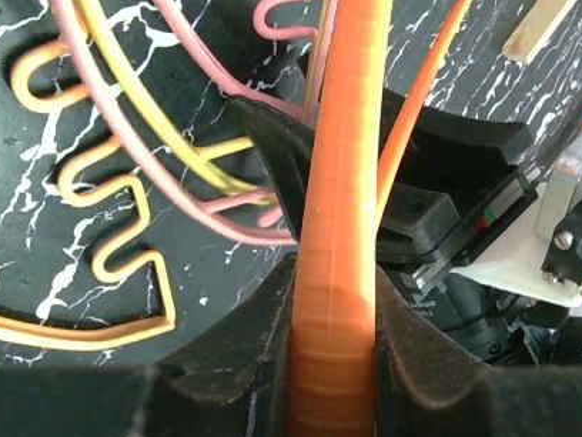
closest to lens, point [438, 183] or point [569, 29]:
point [438, 183]
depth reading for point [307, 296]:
9.9 cm
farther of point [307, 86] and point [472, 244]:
point [307, 86]
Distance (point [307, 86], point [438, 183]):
8.4 cm
